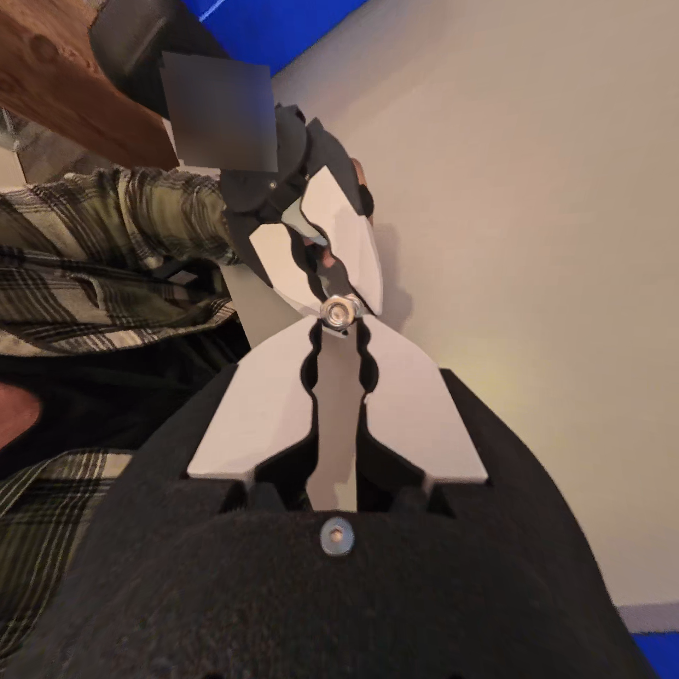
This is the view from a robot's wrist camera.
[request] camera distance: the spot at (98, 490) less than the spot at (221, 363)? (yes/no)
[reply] yes
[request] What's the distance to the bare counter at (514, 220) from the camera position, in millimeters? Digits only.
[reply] 293
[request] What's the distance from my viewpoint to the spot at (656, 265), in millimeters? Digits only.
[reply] 262
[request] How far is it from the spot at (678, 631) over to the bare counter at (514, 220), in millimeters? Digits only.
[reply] 430
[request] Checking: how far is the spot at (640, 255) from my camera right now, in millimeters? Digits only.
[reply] 265
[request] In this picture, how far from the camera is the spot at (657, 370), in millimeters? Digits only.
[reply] 266
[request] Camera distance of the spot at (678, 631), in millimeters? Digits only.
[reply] 274
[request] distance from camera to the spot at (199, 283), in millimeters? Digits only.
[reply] 549
